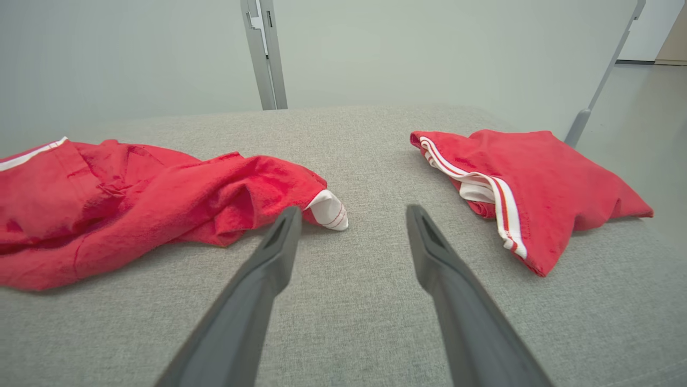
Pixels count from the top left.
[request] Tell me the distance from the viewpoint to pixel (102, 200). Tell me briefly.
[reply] I'd estimate 0.185 meters.
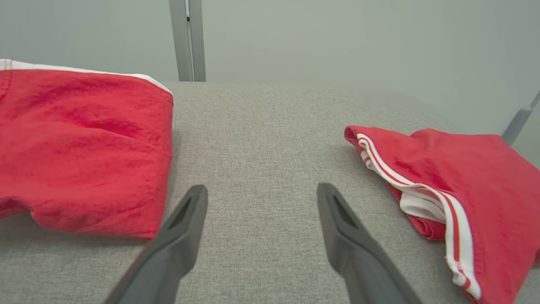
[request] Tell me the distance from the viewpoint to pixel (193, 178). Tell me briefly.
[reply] I'd estimate 0.235 meters.
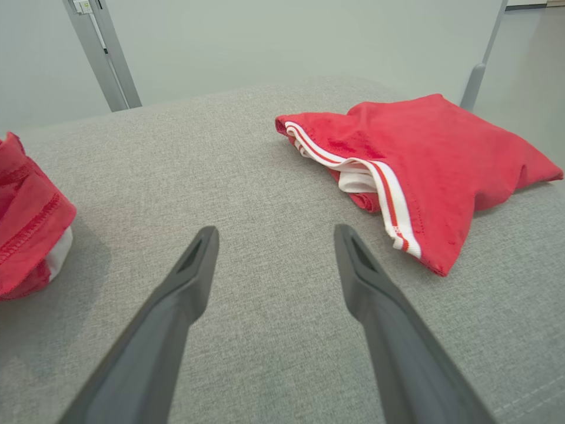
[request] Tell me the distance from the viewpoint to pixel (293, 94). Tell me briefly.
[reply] I'd estimate 0.376 meters.
